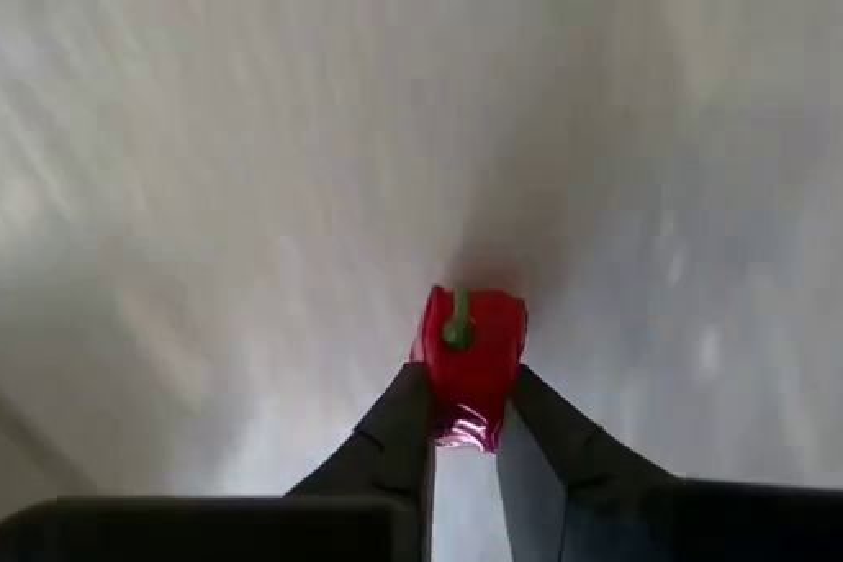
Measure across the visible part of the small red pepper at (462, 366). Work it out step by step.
Actual size ≈ 3.1 cm
Edges: (443, 446), (482, 290)
Size in pixels = √((482 − 443)² + (446 − 290)²) = 161 px
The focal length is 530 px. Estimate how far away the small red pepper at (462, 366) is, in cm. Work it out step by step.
Distance from the camera = focal length × actual size / size in pixels = 530 × 3.1 / 161 = 10.2 cm
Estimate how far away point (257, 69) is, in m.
0.10
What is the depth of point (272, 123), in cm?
10.5
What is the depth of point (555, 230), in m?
0.11
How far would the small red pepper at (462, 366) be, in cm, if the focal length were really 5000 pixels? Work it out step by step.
Distance from the camera = focal length × actual size / size in pixels = 5000 × 3.1 / 161 = 96.3 cm
